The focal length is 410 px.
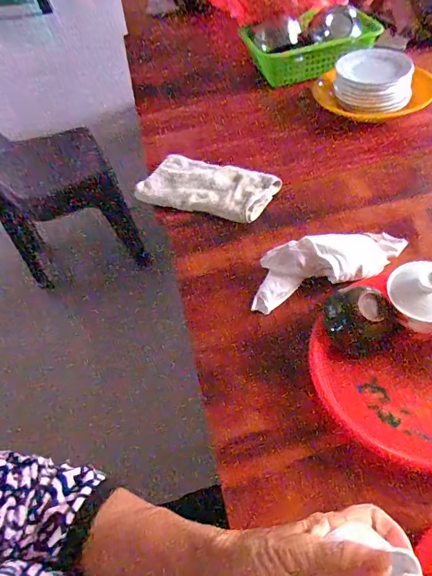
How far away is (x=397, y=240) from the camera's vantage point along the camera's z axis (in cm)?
56.3

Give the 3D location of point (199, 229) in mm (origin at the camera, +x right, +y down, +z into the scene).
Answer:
(-20, -94, 715)

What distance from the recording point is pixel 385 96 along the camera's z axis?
786mm

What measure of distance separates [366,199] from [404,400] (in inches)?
14.61

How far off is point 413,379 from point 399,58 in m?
0.684

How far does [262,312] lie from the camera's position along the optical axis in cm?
54.8

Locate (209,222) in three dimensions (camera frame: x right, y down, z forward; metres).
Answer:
(-0.002, -0.104, 0.701)

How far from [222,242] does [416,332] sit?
35.0cm

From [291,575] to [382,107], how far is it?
2.678 ft

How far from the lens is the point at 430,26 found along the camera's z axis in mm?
1030

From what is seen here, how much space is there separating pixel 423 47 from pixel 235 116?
0.551 meters

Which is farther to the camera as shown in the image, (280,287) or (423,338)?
(280,287)

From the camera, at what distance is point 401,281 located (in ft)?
1.483

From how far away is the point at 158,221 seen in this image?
2.456 ft

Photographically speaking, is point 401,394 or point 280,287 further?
point 280,287

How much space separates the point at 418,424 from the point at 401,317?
4.76 inches

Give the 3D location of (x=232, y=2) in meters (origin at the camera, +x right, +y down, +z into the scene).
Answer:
(0.054, -0.679, 1.048)

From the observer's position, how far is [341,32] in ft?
3.011

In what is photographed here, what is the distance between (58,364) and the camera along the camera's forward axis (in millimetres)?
2117

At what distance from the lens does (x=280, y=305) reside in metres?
0.546
